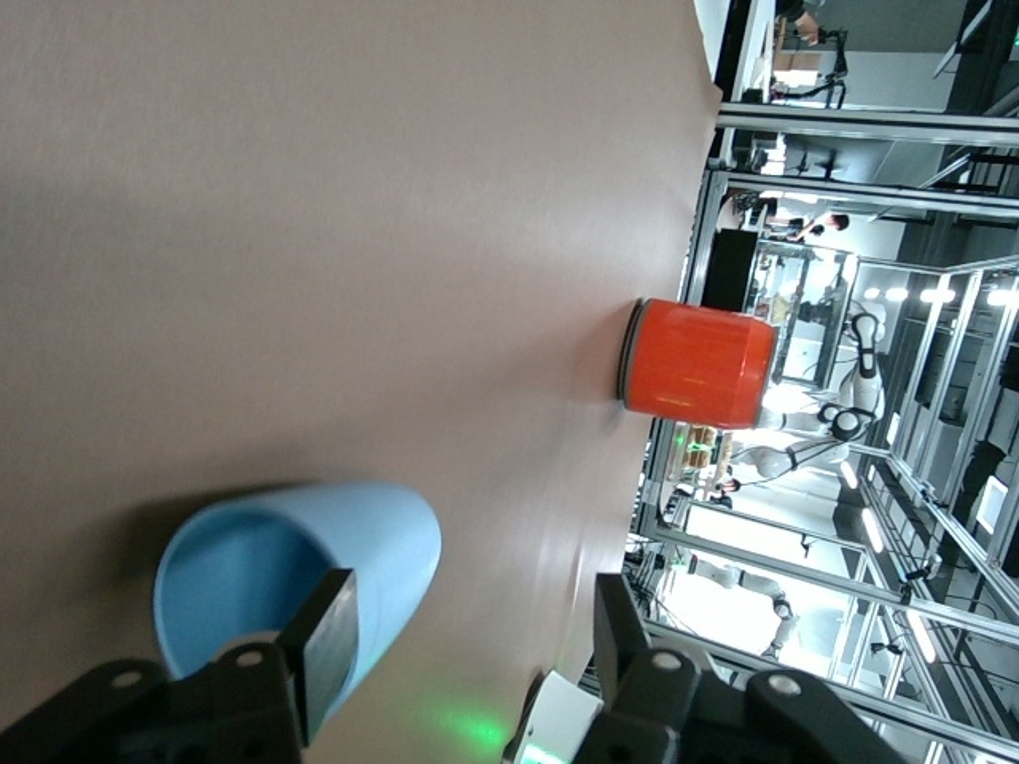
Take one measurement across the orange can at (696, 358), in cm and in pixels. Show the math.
Actual size ≈ 17.5 cm
Opposite edges: (684, 421), (706, 307)
Apparent size = √((706 - 684)² + (421 - 307)²) = 116 px
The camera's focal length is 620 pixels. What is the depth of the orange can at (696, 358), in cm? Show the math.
Depth = focal length · actual size / apparent size = 620 · 17.5 / 116 = 93.5 cm
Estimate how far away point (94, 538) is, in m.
0.188
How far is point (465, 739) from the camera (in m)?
0.597
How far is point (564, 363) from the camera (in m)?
0.645
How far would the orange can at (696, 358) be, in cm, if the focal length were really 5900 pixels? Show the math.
Depth = focal length · actual size / apparent size = 5900 · 17.5 / 116 = 890.1 cm
